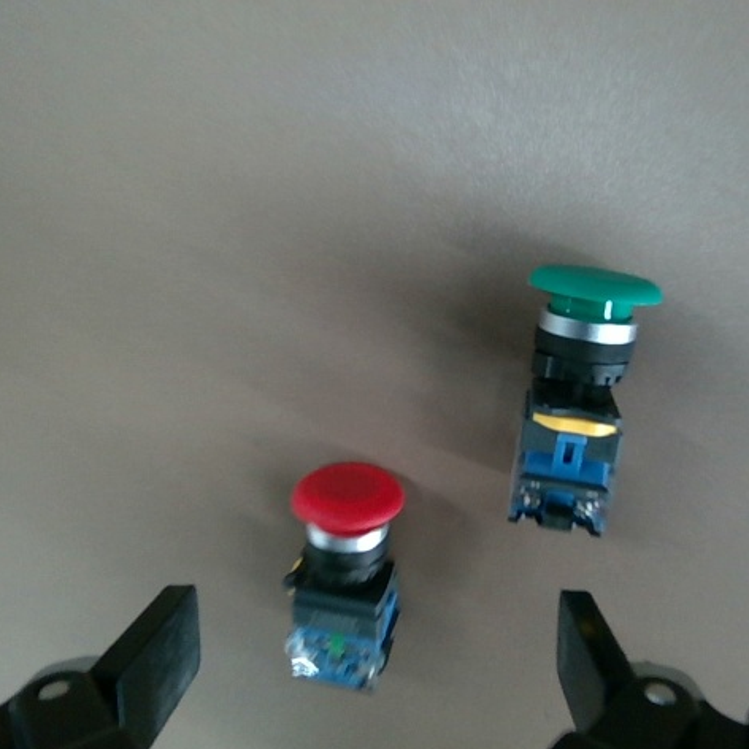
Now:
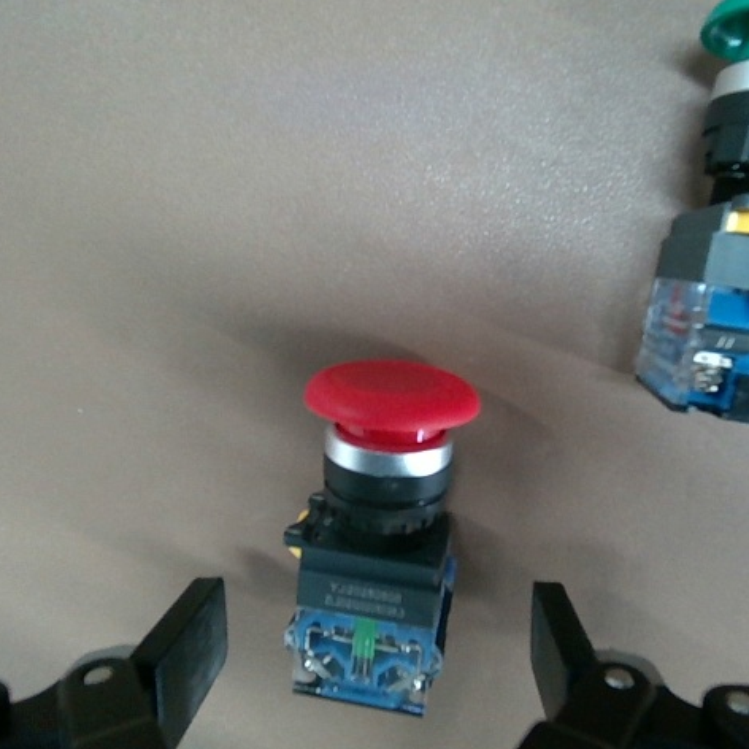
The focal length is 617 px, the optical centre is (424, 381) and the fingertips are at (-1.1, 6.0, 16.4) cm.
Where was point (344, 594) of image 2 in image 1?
[321, 618]
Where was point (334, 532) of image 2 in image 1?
[314, 580]
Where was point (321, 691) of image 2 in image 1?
[309, 677]
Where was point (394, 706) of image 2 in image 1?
[355, 688]
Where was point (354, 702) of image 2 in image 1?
[330, 684]
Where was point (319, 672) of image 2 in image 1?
[308, 665]
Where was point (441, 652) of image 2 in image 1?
[386, 653]
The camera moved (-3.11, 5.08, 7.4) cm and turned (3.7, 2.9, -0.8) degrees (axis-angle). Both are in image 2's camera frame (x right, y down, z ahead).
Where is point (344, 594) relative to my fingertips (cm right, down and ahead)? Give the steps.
Same point in image 1: (321, 618)
Lens distortion: small
With the camera's turn undone = (321, 618) rotated by (-3.7, -2.9, 0.8) degrees = (282, 666)
Disparity in y = 666 - 594 = 72 px
Pixels from centre = 666 - 381 = 285 px
Depth = (focal length · move down - pixels from centre · move ahead) / disparity = (617 · 5.08 - 285 · 7.4) / 72 = (3134.36 - 2109) / 72 = 1025.36 / 72 = 14.2 cm
Right of the camera = (x - centre x) · depth / focal length = (344 - 424) · 14.2 / 617 = -1.8 cm
Down from the camera = (y - centre y) · depth / focal length = (594 - 381) · 14.2 / 617 = 4.9 cm
Offset = (right, down, depth) - fingertips = (-1.8, 4.9, 14.2) - (-1.1, 6.0, 16.4) = (-0.7, -1.1, -2.2) cm
Is that point where the fingertips would close? maybe
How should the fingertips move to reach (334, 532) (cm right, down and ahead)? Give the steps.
Same point in image 1: (314, 580)
Lens distortion: small
With the camera's turn undone = (314, 580) rotated by (-3.7, -2.9, 0.8) degrees = (275, 626)
Disparity in y = 626 - 532 = 94 px
Pixels from centre = 626 - 381 = 245 px
Depth = (focal length · move down - pixels from centre · move ahead) / disparity = (617 · 5.08 - 245 · 7.4) / 94 = (3134.36 - 1813) / 94 = 1321.36 / 94 = 14.1 cm
Right of the camera = (x - centre x) · depth / focal length = (334 - 424) · 14.1 / 617 = -2.1 cm
Down from the camera = (y - centre y) · depth / focal length = (532 - 381) · 14.1 / 617 = 3.5 cm
Offset = (right, down, depth) - fingertips = (-2.1, 3.5, 14.1) - (-1.1, 6.0, 16.4) = (-1.0, -2.5, -2.3) cm
Is that point where the fingertips would close? no
